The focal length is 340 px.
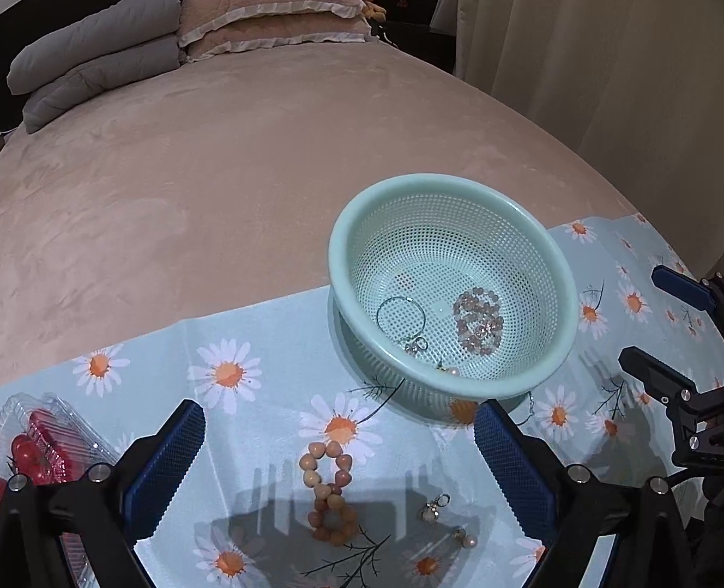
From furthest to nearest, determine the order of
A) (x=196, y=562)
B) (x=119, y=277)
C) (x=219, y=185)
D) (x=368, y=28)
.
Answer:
(x=368, y=28), (x=219, y=185), (x=119, y=277), (x=196, y=562)

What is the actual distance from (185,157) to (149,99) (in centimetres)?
41.3

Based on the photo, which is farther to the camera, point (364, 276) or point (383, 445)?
point (364, 276)

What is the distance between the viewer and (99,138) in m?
0.488

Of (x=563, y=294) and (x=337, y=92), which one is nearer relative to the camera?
(x=563, y=294)

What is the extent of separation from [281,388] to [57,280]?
1.036ft

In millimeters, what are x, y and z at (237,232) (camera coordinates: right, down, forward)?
(-131, -66, 338)

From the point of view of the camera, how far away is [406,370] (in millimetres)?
196

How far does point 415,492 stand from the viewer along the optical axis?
0.217m

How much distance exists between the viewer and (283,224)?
1.153 feet

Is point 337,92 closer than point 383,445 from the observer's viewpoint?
No

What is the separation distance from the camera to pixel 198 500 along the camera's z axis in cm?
18.7

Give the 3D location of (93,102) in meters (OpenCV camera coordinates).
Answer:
(-0.808, -0.612, 0.657)

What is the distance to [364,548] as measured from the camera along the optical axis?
0.617ft

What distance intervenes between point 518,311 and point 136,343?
36.0 cm

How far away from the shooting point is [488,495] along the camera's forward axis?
21.8 cm

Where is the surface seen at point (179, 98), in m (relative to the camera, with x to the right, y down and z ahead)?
(-0.405, -0.454, 0.589)

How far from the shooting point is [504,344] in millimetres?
296

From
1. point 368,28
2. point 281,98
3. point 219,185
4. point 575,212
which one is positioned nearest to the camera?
point 219,185

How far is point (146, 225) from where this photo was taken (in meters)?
0.335

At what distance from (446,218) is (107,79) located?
112.6 centimetres

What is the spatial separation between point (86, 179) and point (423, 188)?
530mm

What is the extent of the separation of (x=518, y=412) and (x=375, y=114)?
52.9cm
